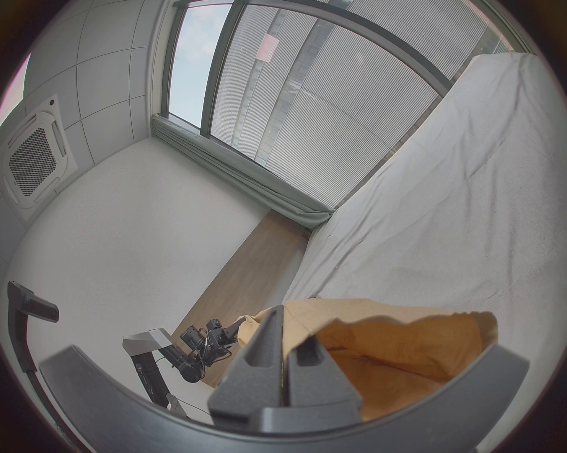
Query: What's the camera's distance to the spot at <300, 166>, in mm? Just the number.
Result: 1319
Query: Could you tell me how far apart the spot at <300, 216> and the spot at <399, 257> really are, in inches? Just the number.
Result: 40.7
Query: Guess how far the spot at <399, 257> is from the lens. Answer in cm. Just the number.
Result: 37.7
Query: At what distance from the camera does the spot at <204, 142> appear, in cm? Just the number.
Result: 132.1
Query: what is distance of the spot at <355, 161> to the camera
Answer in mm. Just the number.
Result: 1073
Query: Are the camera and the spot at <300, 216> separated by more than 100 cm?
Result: Yes.
